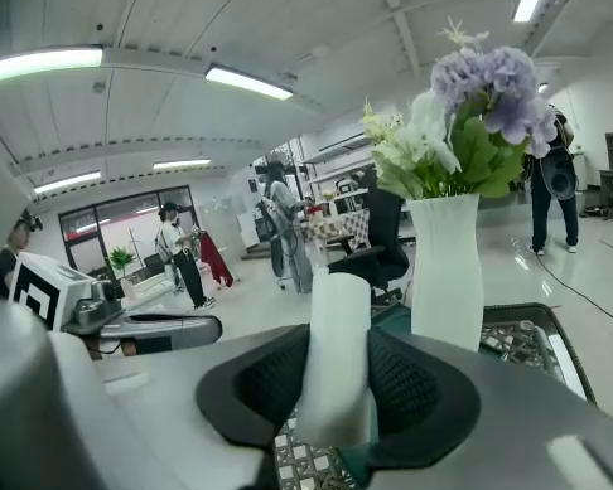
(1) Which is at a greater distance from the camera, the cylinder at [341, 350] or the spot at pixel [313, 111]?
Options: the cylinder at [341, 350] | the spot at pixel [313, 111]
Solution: the spot at pixel [313, 111]
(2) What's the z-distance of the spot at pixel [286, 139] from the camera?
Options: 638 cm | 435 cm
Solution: 435 cm
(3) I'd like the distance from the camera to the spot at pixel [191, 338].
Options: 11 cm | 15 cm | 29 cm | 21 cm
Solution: 15 cm
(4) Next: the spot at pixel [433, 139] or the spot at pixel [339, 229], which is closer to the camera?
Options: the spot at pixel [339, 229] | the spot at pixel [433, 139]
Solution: the spot at pixel [433, 139]
